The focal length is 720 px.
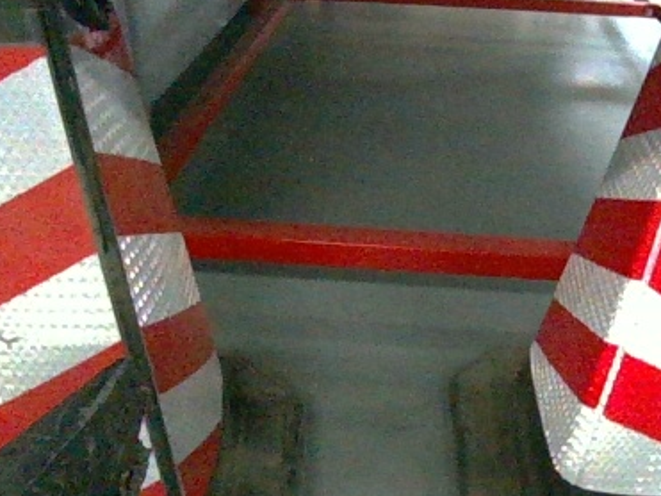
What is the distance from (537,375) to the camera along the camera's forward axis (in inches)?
29.09

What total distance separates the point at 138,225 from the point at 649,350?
0.402 m

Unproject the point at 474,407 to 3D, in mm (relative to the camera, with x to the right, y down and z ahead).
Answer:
(165, 182, 813)

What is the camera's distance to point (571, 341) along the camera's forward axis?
653mm

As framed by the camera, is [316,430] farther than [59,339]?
Yes

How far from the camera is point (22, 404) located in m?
0.518

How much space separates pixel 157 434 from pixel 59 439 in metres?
0.477

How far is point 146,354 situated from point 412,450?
1.262 ft

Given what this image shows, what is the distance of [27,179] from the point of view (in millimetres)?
451

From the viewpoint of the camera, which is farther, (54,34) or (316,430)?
(316,430)

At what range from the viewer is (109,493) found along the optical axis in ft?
0.297

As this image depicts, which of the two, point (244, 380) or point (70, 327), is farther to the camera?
point (244, 380)

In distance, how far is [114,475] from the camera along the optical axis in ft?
0.302

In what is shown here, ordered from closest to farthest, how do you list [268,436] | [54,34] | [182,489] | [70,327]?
[54,34]
[70,327]
[182,489]
[268,436]

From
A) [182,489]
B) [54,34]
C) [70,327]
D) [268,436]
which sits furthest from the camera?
[268,436]

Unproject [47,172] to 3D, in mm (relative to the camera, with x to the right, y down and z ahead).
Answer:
(-169, -46, 449)

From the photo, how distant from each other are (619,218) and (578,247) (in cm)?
8.8

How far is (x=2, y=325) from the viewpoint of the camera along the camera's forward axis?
1.609 ft

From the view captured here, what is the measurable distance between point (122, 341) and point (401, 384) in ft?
1.475

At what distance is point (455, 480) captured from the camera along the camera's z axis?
2.485ft

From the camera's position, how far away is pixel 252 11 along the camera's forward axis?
2.058 meters

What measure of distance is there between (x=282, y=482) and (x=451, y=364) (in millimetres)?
295

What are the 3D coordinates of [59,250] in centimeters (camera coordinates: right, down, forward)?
(-16.9, 0.2, 46.9)
